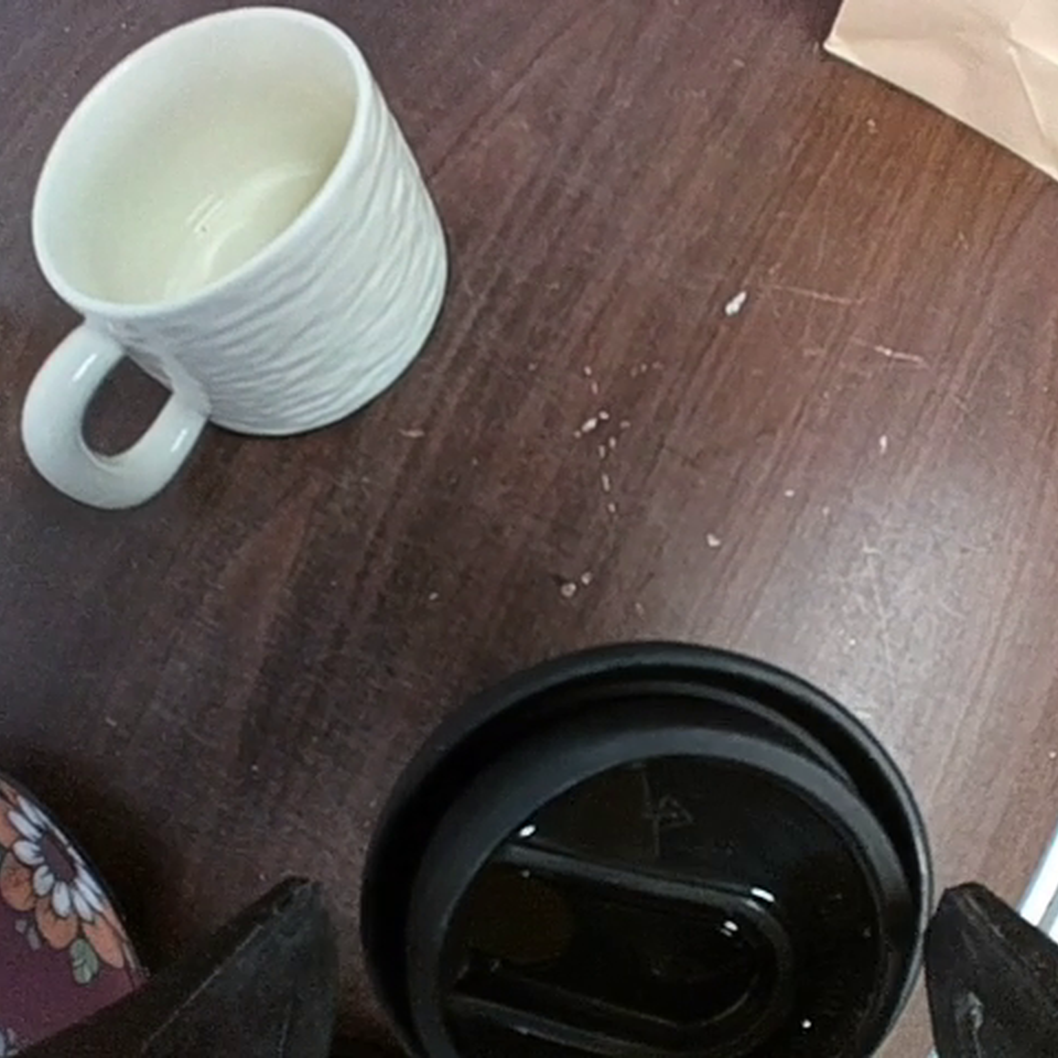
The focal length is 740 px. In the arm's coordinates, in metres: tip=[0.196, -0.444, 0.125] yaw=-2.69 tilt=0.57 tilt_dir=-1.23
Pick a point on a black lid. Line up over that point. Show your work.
Black lid: at (653, 849)
Spot straight below the gripper: (634, 935)
Offset right in the picture: about 0.002 m
Offset up in the picture: about 0.013 m
Picture right, in the arm's axes = (cos(yaw), sin(yaw)) = (cos(-2.69), sin(-2.69)) = (-0.900, -0.436)
Picture up, in the arm's axes = (-sin(yaw), cos(yaw)) = (0.436, -0.900)
Move = offset right * picture right + offset up * picture up = 0.002 * (-0.900, -0.436) + 0.013 * (0.436, -0.900) = (0.004, -0.013) m
New position = tip + move = (0.196, -0.444) + (0.004, -0.013) = (0.200, -0.457) m
Distance to move = sqrt(0.004^2 + (-0.013)^2) = 0.014 m
Lined up to begin with (within 0.02 m)? 0.014 < 0.02, so yes
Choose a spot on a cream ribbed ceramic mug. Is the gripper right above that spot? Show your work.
Cream ribbed ceramic mug: at (236, 221)
Spot straight below the gripper: (634, 935)
Offset right in the picture: about -0.124 m
Offset up in the picture: about 0.173 m
Picture right, in the arm's axes = (cos(yaw), sin(yaw)) = (cos(-2.69), sin(-2.69)) = (-0.900, -0.436)
Picture up, in the arm's axes = (-sin(yaw), cos(yaw)) = (0.436, -0.900)
Move = offset right * picture right + offset up * picture up = -0.124 * (-0.900, -0.436) + 0.173 * (0.436, -0.900) = (0.187, -0.102) m
New position = tip + move = (0.196, -0.444) + (0.187, -0.102) = (0.383, -0.546) m
Distance to move = sqrt(0.187^2 + (-0.102)^2) = 0.213 m
Lined up (within 0.02 m)? 0.213 >= 0.02, so no
